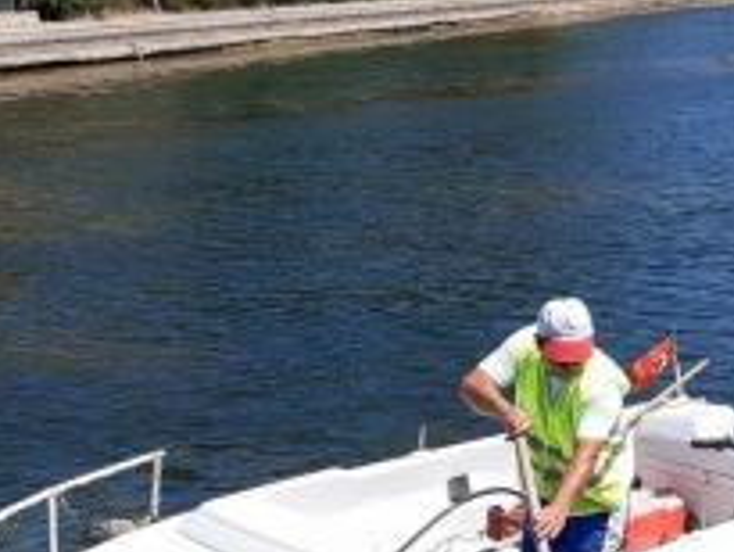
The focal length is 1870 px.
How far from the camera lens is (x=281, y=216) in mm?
29345

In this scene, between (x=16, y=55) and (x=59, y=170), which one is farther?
(x=16, y=55)

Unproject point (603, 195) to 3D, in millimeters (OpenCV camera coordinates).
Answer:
(3816, -1311, 30243)

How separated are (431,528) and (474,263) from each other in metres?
14.1

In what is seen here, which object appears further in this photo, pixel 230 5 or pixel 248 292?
pixel 230 5

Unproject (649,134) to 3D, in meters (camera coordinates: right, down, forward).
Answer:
(5.88, -2.96, 38.88)

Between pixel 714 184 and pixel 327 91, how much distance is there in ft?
69.6

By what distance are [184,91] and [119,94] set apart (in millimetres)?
1709

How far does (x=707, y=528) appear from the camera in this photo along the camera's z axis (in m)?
11.1

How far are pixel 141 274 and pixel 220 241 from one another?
2652 millimetres

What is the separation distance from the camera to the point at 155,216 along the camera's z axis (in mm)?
29592

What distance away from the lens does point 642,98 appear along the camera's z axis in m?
46.7

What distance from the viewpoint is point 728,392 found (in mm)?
17255

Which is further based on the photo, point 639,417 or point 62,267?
point 62,267

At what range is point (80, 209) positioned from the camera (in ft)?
100

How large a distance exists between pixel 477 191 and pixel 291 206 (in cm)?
314

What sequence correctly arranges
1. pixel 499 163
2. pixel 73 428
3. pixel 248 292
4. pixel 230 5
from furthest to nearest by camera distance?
pixel 230 5
pixel 499 163
pixel 248 292
pixel 73 428

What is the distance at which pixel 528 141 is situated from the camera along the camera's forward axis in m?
38.3

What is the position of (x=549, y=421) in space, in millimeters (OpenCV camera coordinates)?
(953, 757, 9766)

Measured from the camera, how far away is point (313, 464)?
1524 cm

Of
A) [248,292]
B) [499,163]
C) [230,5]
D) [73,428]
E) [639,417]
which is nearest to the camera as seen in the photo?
[639,417]

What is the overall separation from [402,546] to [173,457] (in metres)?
5.58

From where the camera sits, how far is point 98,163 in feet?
120
